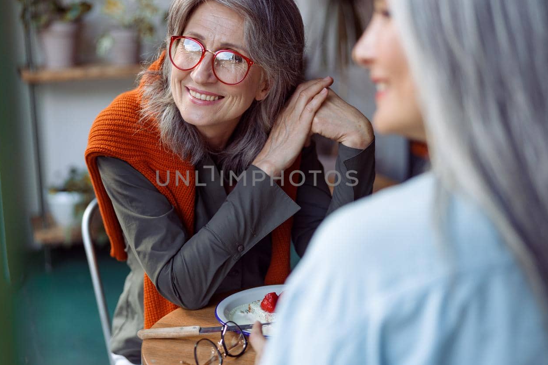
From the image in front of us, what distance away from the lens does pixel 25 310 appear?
3112mm

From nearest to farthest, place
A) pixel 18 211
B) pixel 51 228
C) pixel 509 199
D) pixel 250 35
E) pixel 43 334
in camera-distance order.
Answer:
pixel 509 199
pixel 18 211
pixel 250 35
pixel 43 334
pixel 51 228

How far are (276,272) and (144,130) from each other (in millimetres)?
496

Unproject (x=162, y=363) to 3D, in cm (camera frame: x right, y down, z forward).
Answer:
(-19, 32, 106)

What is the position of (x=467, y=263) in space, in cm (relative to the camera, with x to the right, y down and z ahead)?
(18, 7, 56)

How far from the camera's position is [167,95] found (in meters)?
1.52

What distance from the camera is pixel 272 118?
1.58m

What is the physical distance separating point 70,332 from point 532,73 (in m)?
2.83

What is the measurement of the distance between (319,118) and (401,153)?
2.05 metres

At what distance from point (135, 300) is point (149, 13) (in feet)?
8.22

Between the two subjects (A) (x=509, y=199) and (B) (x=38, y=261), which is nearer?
(A) (x=509, y=199)

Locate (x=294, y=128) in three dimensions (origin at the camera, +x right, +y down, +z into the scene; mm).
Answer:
(50, -134, 1500)

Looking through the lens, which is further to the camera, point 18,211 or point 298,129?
point 298,129

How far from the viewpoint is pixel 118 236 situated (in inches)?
61.7

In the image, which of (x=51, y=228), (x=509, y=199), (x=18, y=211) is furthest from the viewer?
(x=51, y=228)

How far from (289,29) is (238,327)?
75cm

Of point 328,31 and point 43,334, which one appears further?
point 328,31

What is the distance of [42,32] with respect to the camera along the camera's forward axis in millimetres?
3469

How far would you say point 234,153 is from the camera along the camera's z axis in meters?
1.58

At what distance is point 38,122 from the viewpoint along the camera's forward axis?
3.86 m

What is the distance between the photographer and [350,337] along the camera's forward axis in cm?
57

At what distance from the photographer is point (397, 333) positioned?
0.57 meters

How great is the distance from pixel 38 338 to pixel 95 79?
1.76 metres
